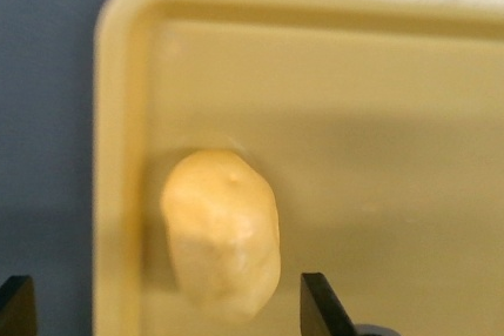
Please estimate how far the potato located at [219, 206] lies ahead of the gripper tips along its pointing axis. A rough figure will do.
0.07 m.
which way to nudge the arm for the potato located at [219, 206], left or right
Right.
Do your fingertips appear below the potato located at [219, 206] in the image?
Yes.
